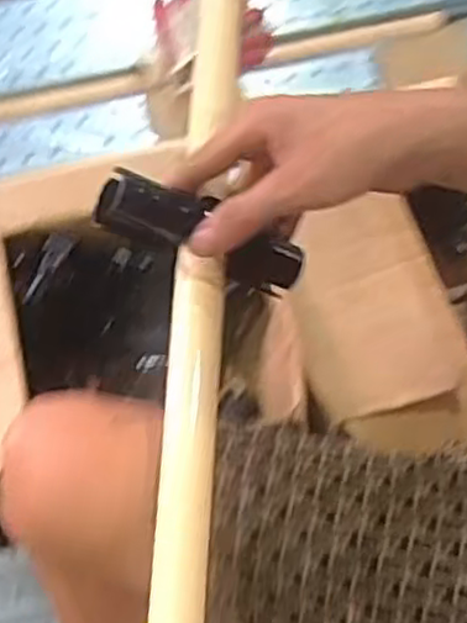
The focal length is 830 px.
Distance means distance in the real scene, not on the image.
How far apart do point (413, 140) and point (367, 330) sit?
1.362ft

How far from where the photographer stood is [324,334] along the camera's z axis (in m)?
0.814

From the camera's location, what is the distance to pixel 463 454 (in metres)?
0.511

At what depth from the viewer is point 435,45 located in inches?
47.53

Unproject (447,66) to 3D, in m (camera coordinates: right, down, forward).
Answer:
(0.279, -0.322, 1.175)

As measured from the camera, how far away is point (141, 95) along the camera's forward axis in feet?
3.539

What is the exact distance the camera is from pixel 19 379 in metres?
0.737

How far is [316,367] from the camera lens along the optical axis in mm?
794

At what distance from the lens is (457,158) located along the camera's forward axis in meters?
0.433

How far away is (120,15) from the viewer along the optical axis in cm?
119.1

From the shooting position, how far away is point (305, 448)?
487 mm

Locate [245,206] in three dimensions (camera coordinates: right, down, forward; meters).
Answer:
(0.005, -0.054, 0.446)

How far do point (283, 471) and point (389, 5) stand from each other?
942 millimetres

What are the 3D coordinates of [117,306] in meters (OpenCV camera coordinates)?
(-0.125, -0.004, 0.884)
